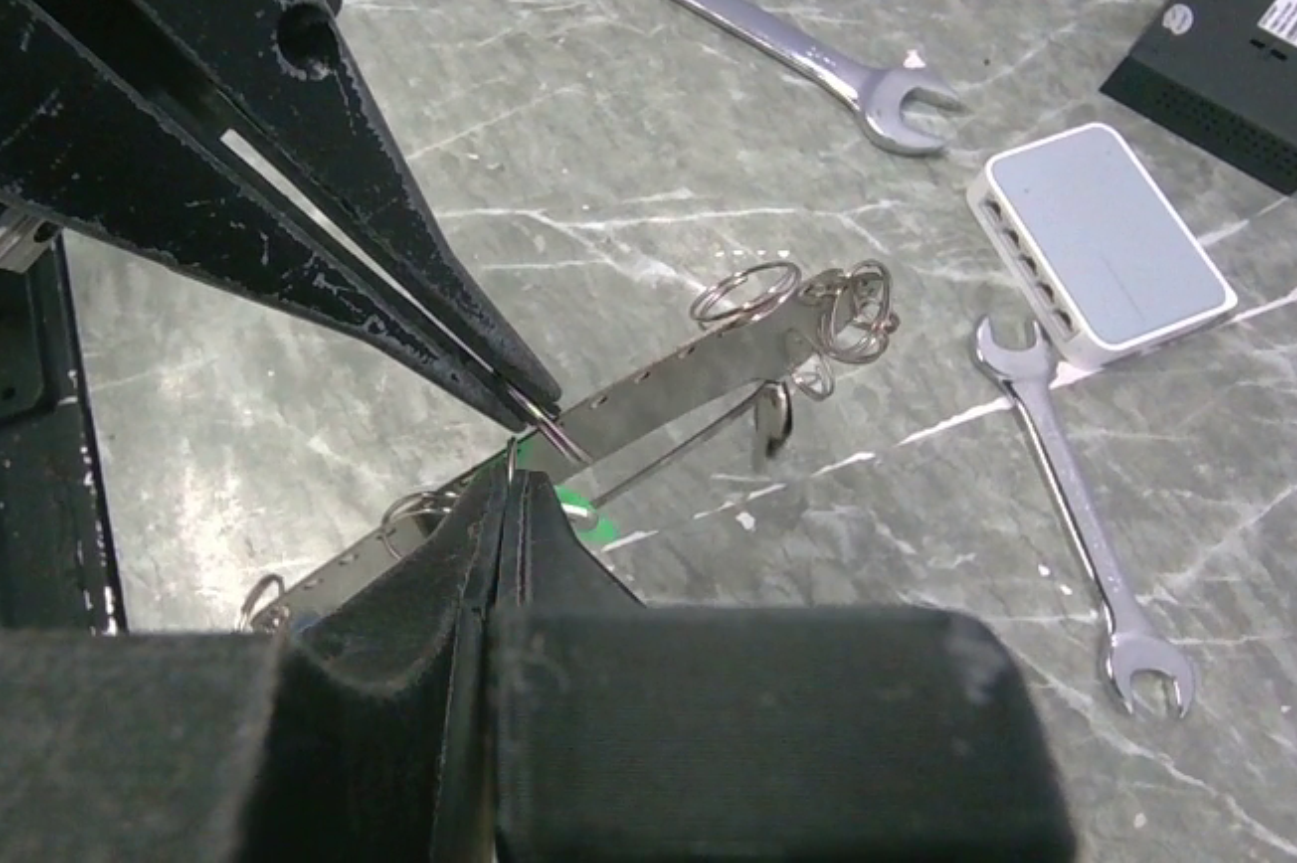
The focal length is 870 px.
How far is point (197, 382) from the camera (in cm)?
38.8
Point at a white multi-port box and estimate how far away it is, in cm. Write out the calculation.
Location: (1120, 281)
Opposite edges: (1036, 142), (1158, 343)
Size in pixels = √((1158 - 1036)² + (343 - 142)²) = 235 px
Physical size ≈ 10.5 cm
Distance = focal length × physical size / size in pixels = 870 × 10.5 / 235 = 38.9 cm
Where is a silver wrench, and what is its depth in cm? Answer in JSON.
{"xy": [876, 88], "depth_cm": 42.8}
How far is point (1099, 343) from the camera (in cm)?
36.2
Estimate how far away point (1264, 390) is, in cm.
37.6
